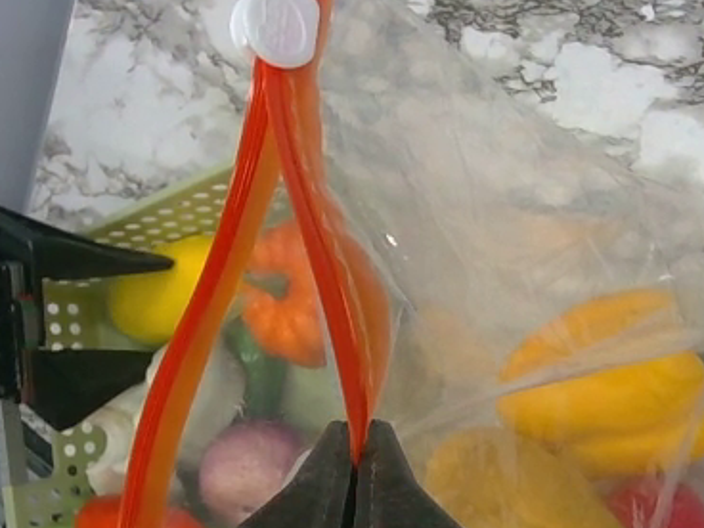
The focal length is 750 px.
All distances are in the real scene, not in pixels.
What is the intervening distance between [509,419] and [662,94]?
0.175 meters

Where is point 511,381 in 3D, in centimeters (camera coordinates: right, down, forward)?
(6.4, 4.7, 29.4)

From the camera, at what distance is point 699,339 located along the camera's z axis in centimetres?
30.7

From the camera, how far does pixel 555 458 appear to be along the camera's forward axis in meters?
0.280

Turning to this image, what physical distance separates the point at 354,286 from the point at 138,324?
0.364m

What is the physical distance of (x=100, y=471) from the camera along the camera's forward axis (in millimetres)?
475

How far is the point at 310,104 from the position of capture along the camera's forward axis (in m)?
0.143

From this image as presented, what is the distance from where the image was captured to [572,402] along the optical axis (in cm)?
27.8

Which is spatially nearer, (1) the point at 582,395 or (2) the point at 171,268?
(1) the point at 582,395

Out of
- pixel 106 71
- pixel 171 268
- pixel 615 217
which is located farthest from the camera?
pixel 106 71

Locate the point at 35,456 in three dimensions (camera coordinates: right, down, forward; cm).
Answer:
(-22.8, 13.9, 54.0)

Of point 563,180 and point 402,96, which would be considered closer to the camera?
point 563,180

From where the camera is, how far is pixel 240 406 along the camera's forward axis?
1.396 feet

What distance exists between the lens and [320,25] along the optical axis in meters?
0.144

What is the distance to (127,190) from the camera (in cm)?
57.7

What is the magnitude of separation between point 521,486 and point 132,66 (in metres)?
0.451

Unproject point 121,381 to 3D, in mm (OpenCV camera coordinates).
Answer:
(-138, 71, 453)

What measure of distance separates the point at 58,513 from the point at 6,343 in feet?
0.479

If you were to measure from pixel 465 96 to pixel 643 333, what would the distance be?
17.5 cm

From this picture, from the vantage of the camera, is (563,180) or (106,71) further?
(106,71)

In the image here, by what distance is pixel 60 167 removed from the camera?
63.0cm

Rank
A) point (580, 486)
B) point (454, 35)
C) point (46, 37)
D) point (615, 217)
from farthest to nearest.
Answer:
point (46, 37), point (454, 35), point (615, 217), point (580, 486)

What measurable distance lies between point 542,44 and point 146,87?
1.012 ft
